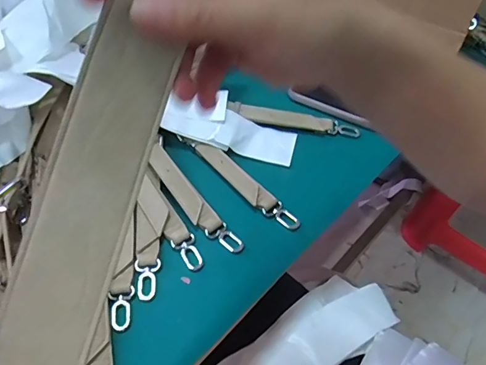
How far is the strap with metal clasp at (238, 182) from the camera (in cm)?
50.9
